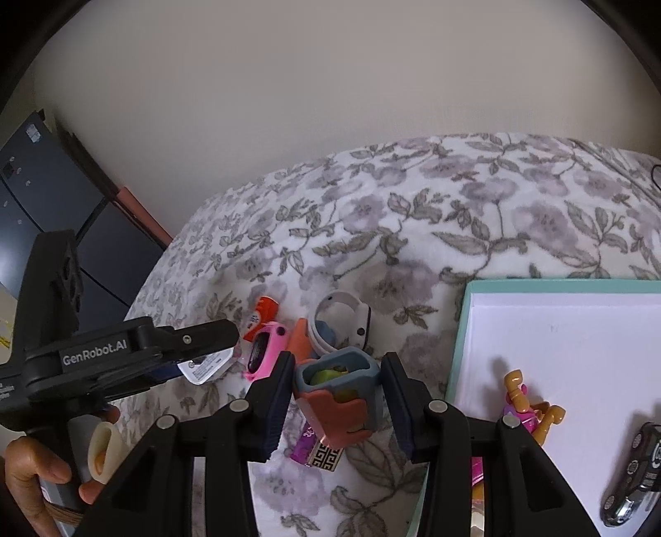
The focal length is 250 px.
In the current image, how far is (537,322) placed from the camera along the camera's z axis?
13.9cm

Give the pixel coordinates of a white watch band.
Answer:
(343, 318)

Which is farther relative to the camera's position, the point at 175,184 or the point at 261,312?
the point at 175,184

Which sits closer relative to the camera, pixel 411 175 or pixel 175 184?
pixel 411 175

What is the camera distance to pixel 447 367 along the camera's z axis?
6.42 inches

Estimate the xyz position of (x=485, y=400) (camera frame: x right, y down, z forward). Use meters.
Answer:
(0.098, 0.071, 0.134)

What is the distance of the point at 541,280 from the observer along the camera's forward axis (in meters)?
0.13

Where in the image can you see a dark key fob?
(636, 471)

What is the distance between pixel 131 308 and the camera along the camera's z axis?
1.981 ft

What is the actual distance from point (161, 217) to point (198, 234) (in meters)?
0.96

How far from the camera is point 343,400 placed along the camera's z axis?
0.340 ft

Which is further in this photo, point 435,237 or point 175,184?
point 175,184

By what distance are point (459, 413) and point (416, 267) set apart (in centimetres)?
16.6

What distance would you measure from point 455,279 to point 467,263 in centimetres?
1.9

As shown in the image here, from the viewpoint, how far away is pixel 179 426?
0.06 metres

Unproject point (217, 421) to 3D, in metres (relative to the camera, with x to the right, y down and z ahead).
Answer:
(-0.037, 0.041, 0.066)

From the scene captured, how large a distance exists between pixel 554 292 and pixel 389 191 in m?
0.23

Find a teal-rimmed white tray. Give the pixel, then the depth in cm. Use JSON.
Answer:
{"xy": [463, 331], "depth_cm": 14.6}

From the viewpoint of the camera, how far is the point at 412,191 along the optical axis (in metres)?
0.28

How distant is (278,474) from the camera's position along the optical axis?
0.17 metres
